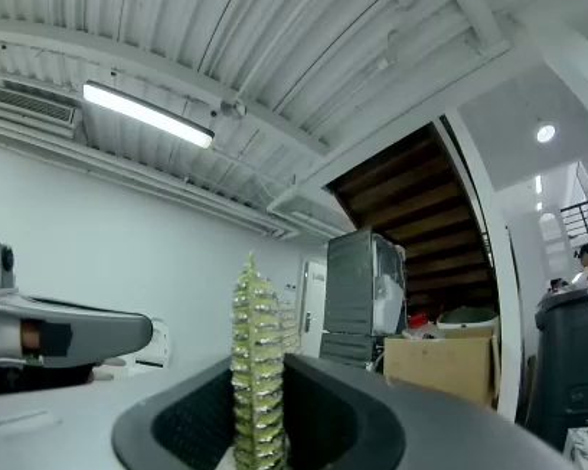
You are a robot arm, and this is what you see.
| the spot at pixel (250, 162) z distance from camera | 8.0 feet. |
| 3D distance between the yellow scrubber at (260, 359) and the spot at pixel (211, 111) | 7.3 feet. |
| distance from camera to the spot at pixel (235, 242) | 10.1 feet. |
